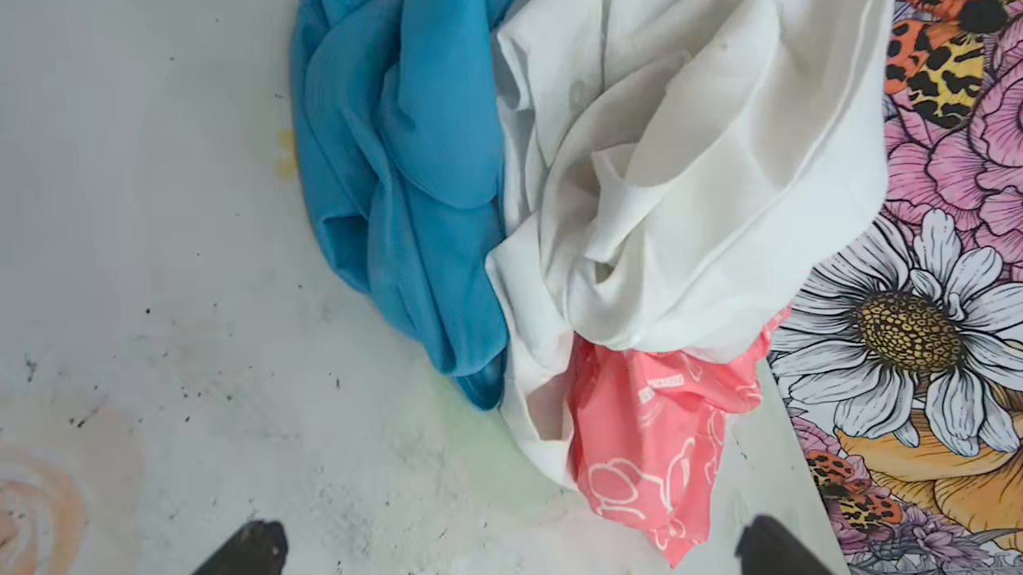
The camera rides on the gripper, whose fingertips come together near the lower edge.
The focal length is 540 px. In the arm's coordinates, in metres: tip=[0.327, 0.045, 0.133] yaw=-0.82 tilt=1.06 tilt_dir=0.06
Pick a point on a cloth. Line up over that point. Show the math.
Cloth: at (405, 146)
Where the gripper would land: (217, 491)
Error right in the image ≈ 0.029 m
Error up in the image ≈ 0.106 m
Image right, in the arm's axes = (cos(yaw), sin(yaw)) = (cos(-0.82), sin(-0.82)) = (0.682, -0.731)
Image up, in the arm's axes = (-sin(yaw), cos(yaw)) = (0.731, 0.682)
Move = error right * image right + error up * image up = 0.029 * (0.682, -0.731) + 0.106 * (0.731, 0.682) = (0.097, 0.051) m
Goal = tip + move = (0.327, 0.045) + (0.097, 0.051) = (0.424, 0.096) m
Length of the move = sqrt(0.097^2 + 0.051^2) = 0.110 m
Lined up before the move (within 0.02 m)? 0.110 >= 0.02, so no
